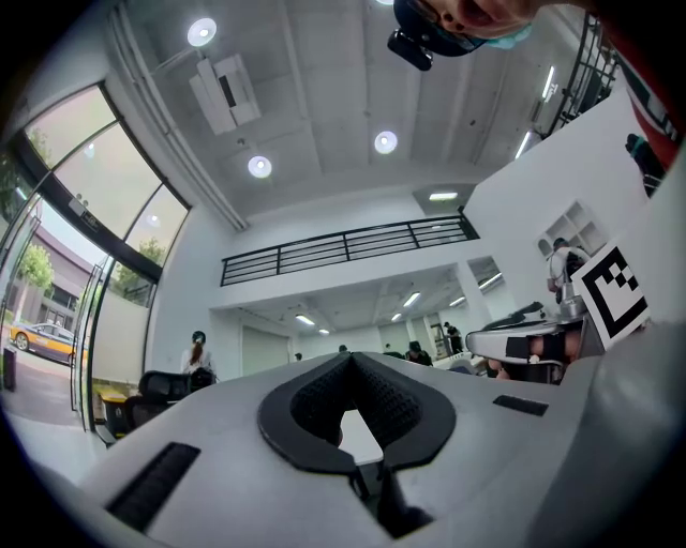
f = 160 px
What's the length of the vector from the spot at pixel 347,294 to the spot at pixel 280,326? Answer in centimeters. 348.6
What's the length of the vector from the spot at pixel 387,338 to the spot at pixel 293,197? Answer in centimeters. 668.4
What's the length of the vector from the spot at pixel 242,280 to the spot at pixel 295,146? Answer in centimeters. 361.9
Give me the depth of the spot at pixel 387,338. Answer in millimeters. 6927
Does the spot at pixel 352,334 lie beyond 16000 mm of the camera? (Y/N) N
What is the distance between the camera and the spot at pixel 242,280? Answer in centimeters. 322.5
